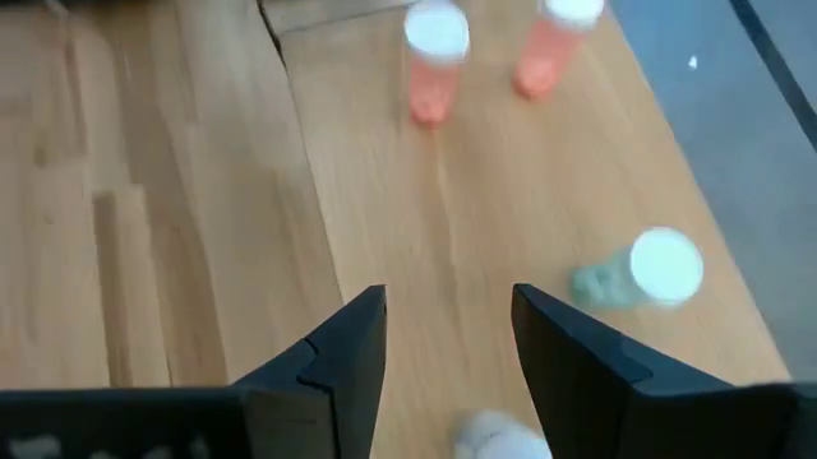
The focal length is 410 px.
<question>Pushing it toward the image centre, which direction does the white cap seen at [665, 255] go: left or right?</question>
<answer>Left.</answer>
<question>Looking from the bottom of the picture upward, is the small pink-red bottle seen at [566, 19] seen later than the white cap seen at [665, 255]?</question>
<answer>Yes.</answer>
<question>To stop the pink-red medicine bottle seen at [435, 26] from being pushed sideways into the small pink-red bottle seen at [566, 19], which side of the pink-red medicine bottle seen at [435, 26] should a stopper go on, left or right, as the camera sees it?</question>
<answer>Right.</answer>
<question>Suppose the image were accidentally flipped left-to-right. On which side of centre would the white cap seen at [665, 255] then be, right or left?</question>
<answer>Left.</answer>
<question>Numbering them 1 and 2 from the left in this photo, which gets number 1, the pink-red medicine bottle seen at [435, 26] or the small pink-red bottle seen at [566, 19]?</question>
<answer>The pink-red medicine bottle.</answer>
